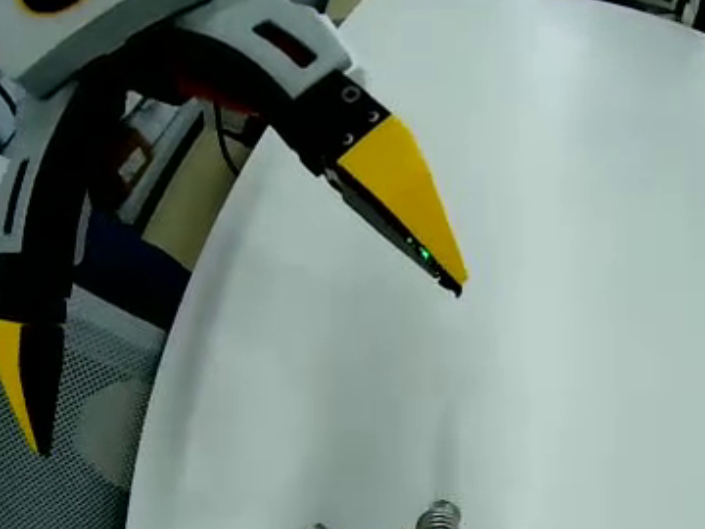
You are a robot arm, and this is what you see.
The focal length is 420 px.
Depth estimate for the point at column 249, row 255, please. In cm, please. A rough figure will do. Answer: 29
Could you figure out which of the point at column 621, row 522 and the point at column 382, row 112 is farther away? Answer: point at column 621, row 522
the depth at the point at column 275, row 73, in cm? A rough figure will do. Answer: 11
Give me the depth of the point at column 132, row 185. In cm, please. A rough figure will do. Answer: 146
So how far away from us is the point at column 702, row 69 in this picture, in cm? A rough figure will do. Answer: 32
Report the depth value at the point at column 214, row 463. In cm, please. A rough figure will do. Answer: 22
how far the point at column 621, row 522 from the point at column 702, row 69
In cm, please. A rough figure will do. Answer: 50
